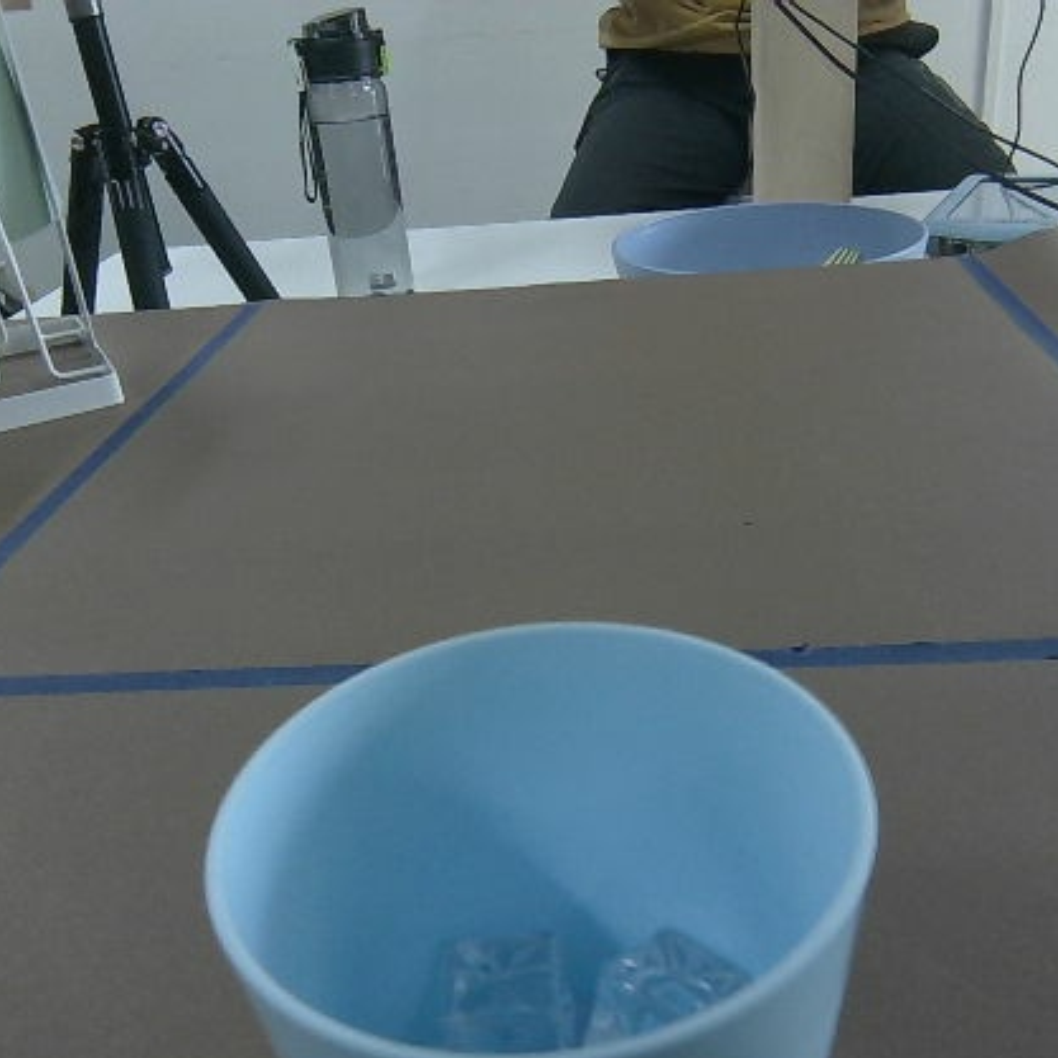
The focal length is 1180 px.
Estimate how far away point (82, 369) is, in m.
0.574
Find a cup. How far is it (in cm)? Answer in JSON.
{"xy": [592, 785], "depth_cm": 17.7}
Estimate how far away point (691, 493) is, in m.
0.415
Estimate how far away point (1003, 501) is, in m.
0.389
